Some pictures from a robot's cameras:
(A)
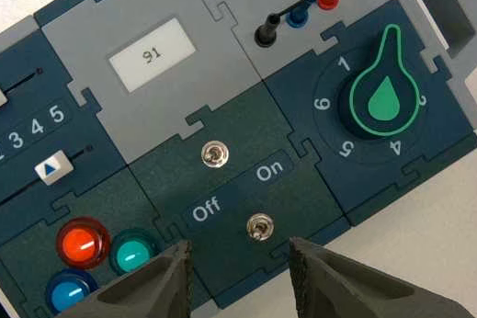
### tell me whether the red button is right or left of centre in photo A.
left

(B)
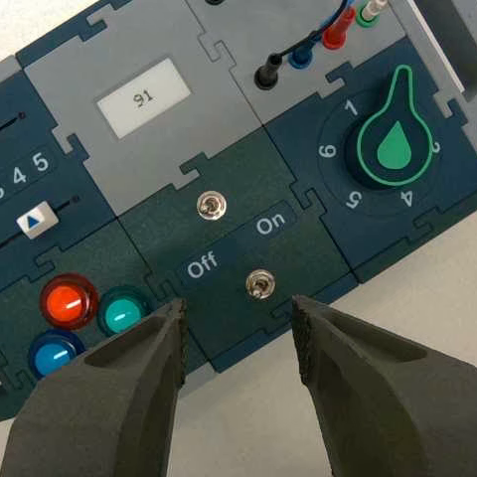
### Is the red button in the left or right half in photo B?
left

